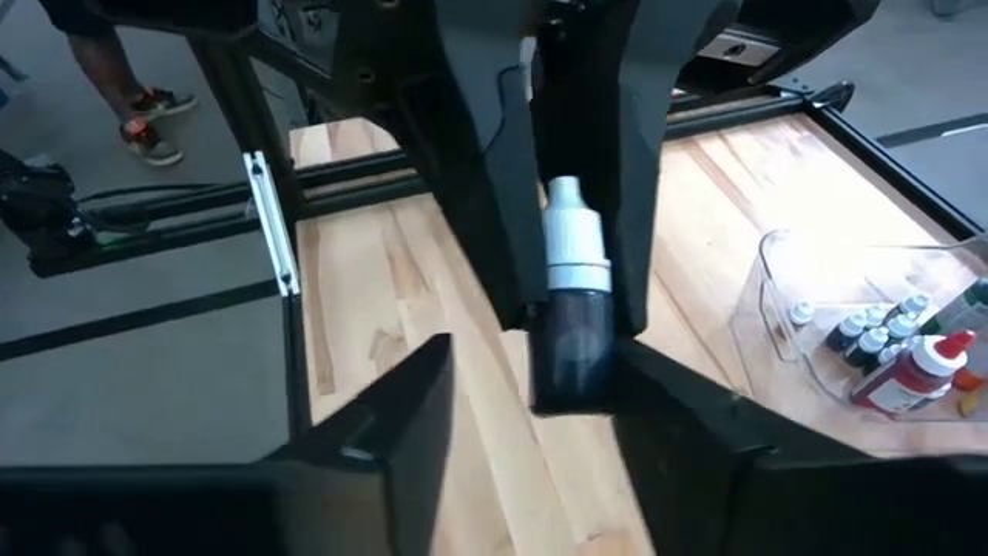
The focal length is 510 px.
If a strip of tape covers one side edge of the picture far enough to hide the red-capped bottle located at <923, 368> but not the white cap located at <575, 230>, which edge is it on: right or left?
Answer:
right
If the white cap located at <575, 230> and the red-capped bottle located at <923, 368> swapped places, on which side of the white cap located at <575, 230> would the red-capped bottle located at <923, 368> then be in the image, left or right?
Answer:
left
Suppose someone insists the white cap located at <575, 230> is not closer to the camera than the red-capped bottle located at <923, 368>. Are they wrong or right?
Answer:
wrong
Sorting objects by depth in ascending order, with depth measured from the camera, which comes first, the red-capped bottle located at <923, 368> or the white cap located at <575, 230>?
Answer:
the white cap
